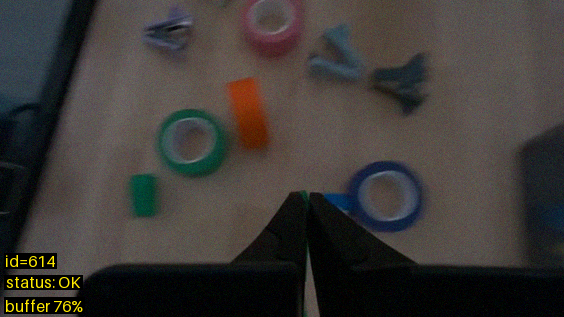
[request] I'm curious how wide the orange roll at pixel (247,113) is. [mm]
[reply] Side to side, the width of the orange roll at pixel (247,113) is about 26 mm.
